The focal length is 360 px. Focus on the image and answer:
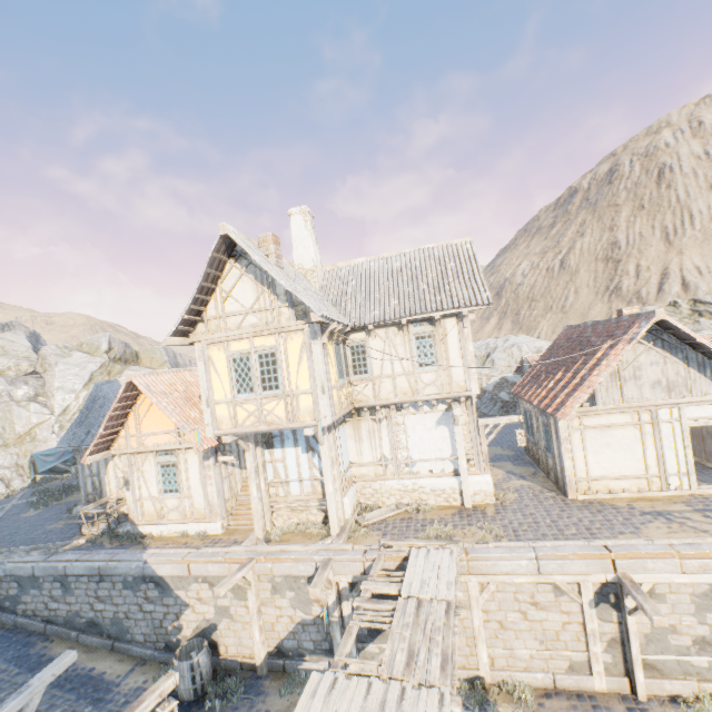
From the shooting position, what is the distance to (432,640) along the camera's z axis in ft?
22.4

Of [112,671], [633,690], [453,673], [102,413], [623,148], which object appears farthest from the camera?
[623,148]

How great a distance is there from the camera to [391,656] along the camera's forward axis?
6.57m

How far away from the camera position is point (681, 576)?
8508 millimetres

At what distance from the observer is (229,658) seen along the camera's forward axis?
1112 centimetres

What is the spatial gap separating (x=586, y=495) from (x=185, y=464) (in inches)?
572

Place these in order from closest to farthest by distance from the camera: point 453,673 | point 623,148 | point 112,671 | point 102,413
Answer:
point 453,673
point 112,671
point 102,413
point 623,148

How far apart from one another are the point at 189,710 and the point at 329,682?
699 centimetres

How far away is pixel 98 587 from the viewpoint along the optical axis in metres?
12.3

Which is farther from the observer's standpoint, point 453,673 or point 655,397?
point 655,397

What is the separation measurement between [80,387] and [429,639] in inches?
1642

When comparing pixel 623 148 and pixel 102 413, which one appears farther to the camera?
pixel 623 148

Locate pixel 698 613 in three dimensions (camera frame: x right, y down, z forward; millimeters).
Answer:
(8228, 6194, 8562)

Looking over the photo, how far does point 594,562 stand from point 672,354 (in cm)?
725

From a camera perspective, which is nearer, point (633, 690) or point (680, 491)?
point (633, 690)

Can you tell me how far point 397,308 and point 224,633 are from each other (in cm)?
1206

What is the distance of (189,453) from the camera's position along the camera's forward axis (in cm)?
1364

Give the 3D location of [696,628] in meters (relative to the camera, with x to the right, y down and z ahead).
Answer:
(8.21, 6.55, 8.57)

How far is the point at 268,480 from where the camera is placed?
13.2 meters

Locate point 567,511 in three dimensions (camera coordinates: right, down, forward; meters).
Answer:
(6.86, 5.03, 11.53)

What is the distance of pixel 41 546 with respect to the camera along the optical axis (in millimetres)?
14180

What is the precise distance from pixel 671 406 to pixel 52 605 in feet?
73.3

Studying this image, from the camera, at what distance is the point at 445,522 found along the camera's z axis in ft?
39.0
